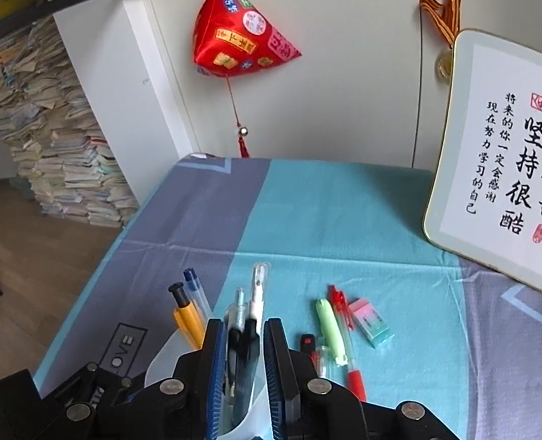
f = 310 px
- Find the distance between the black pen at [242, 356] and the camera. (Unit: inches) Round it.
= 5
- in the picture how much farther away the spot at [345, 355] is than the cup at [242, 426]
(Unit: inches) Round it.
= 4
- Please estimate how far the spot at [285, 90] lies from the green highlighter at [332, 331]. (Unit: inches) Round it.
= 19
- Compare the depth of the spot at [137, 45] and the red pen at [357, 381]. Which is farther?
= spot at [137, 45]
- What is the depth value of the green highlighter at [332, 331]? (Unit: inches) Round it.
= 10
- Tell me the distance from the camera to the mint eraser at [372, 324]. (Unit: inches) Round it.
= 10
